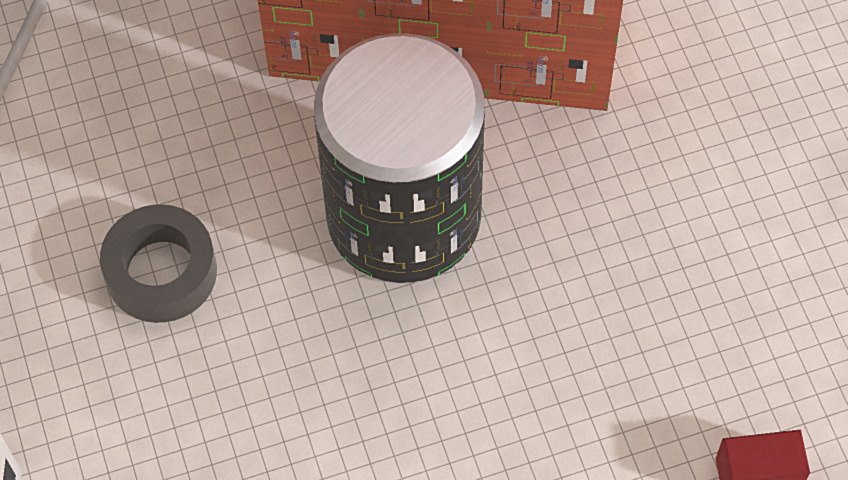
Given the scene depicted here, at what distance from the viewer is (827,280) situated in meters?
0.934

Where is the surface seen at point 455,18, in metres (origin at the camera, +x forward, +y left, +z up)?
(0.917, -0.015, 0.103)

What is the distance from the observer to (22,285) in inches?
36.88

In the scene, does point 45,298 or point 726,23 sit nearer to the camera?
point 45,298

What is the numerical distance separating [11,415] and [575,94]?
1.013 feet

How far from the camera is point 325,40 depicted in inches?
37.36

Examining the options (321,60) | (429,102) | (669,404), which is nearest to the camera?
(429,102)

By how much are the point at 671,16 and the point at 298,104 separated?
0.194 meters

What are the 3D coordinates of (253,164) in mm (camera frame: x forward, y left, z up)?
(965, 83, 37)

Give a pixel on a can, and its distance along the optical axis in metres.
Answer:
[401,156], 0.840 metres

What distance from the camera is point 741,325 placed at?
924 mm

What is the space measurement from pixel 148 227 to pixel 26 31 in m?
0.136

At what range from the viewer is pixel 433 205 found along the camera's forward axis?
866mm

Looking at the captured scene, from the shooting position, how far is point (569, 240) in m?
0.944

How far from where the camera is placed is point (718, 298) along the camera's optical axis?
930mm

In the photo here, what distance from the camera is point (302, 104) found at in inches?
38.56

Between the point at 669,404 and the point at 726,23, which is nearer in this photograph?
the point at 669,404

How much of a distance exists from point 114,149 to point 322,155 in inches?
5.90
